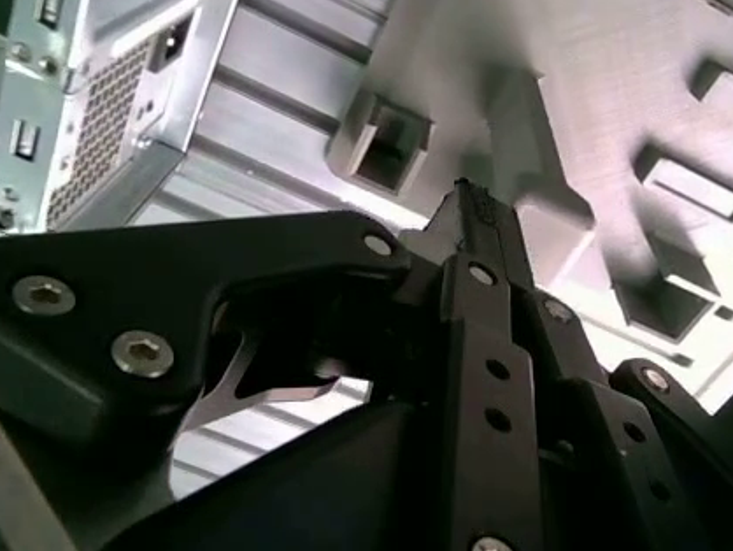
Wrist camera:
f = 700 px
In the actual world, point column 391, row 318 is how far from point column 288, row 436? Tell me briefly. Approximately 376 mm.
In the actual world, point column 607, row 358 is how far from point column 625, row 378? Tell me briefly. Approximately 310 mm.
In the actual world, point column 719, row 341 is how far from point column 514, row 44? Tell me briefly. Approximately 219 mm.
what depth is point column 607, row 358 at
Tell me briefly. 411 mm from the camera.
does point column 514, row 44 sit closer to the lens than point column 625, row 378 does no
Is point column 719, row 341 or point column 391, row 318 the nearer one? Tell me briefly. It's point column 391, row 318.
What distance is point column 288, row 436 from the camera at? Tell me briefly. I'd say 475 mm.
